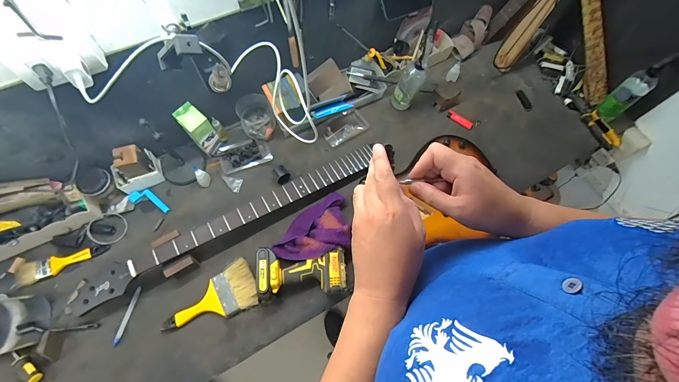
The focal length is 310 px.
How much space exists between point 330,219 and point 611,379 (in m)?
0.630

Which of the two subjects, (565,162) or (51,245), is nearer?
(51,245)

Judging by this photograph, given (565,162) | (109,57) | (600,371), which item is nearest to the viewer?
(600,371)

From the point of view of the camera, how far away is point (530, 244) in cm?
33.1

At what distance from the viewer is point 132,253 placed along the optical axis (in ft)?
2.584

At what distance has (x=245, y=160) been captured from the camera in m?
0.871

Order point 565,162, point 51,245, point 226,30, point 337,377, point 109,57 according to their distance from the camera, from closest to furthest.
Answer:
point 337,377
point 109,57
point 226,30
point 51,245
point 565,162

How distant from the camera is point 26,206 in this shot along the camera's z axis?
0.699m

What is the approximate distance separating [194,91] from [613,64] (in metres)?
1.214

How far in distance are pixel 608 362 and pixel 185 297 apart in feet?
2.565

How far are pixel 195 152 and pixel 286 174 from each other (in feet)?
0.876

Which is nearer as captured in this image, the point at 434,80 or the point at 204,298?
the point at 204,298

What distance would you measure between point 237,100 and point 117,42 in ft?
0.952

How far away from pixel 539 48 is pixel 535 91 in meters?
0.195

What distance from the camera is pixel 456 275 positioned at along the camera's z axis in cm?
34.0

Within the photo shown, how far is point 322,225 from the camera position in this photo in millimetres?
772

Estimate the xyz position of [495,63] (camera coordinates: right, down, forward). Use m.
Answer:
(0.520, -0.426, 1.044)

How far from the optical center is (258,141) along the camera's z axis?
89.7 centimetres

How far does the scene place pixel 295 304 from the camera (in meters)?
0.754

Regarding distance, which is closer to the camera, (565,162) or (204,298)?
(204,298)

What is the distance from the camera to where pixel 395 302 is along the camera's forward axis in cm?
34.6

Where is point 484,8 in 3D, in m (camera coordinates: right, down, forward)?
(0.474, -0.597, 1.024)

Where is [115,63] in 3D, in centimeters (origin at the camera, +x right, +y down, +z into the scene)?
(-42.0, -23.9, 58.6)
